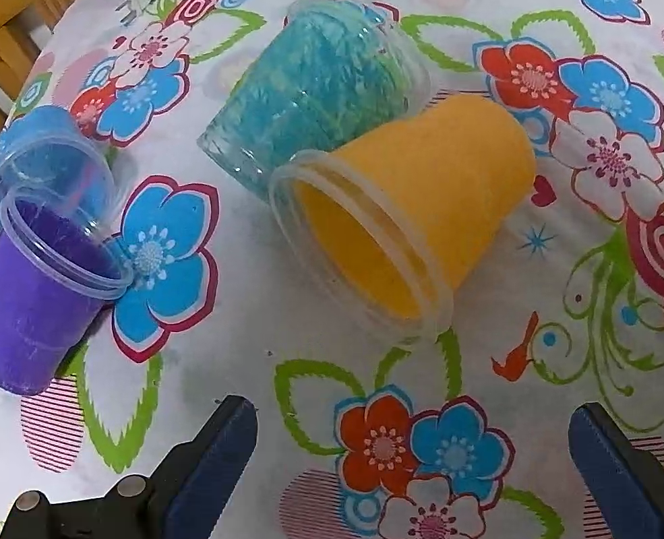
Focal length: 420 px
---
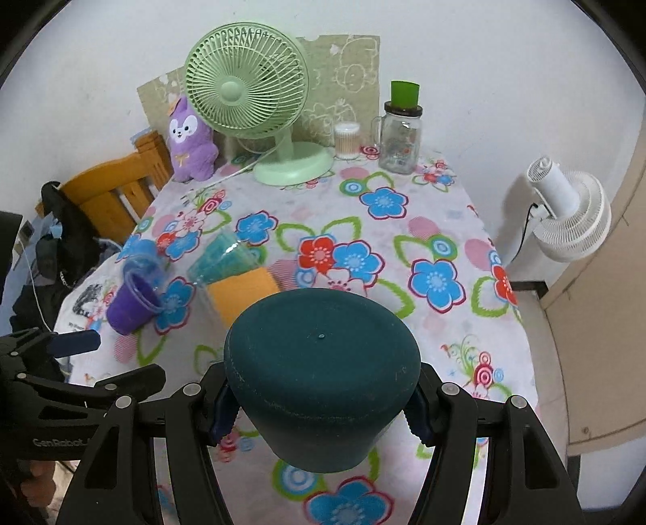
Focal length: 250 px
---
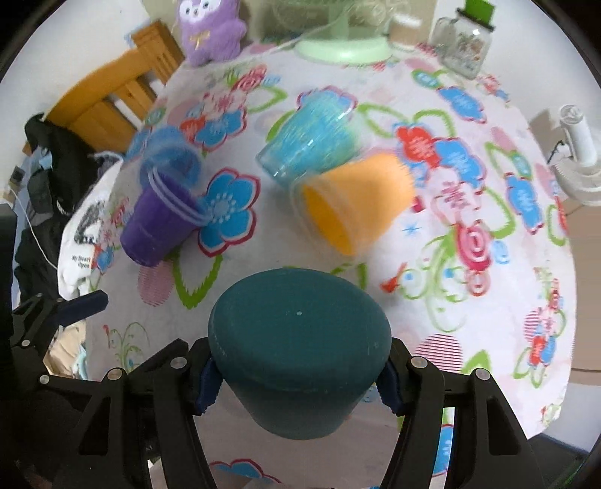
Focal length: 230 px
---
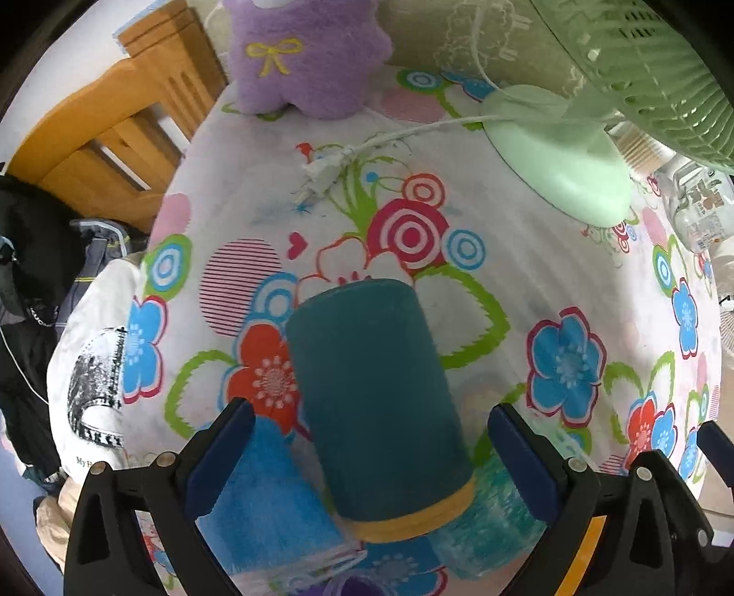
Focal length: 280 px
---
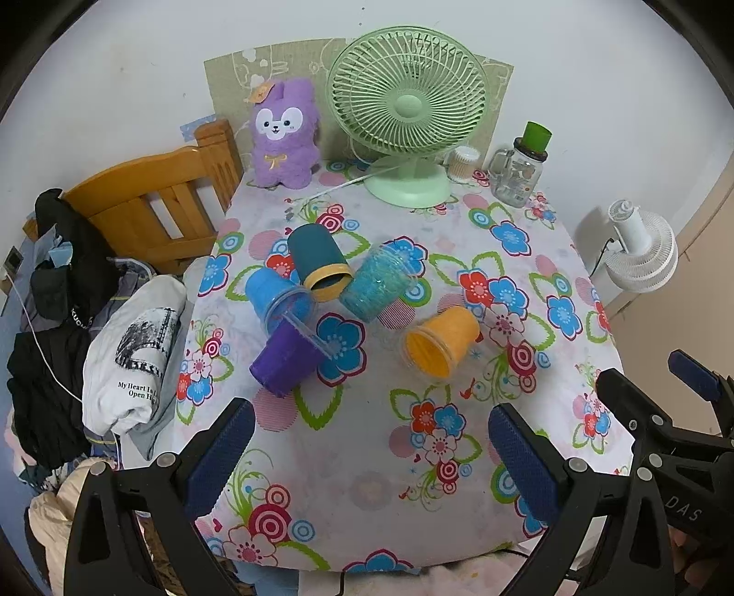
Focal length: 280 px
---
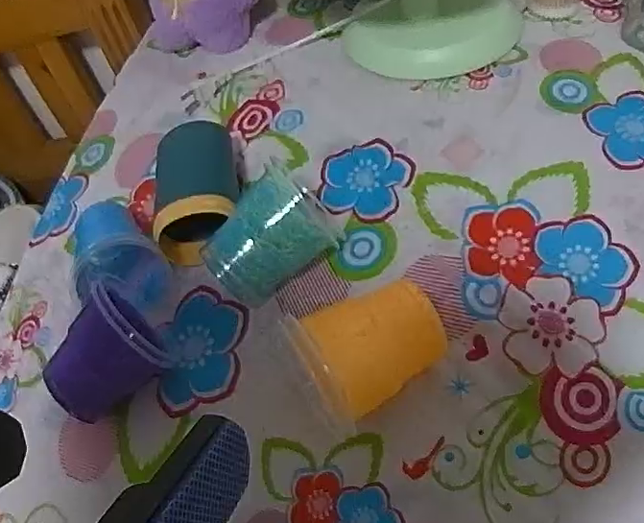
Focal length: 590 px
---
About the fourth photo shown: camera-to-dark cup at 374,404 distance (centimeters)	10
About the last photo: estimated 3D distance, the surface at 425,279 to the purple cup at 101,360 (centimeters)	22
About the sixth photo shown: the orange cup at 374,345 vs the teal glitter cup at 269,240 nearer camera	orange cup
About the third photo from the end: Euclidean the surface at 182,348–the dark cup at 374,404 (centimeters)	14
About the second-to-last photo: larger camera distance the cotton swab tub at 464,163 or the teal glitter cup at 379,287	cotton swab tub
